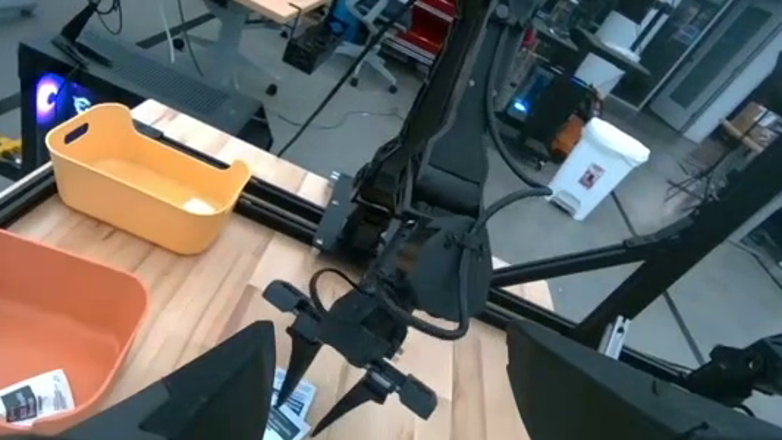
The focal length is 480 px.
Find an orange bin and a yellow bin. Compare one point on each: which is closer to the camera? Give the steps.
Orange bin: at (3, 310), depth ≈ 42.2 cm
Yellow bin: at (173, 214), depth ≈ 50.9 cm
Compare the depths: 42.2 < 50.9
Closer to the camera: orange bin
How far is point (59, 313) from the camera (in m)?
0.432
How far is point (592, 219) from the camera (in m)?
3.553
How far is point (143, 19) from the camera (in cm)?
278.9
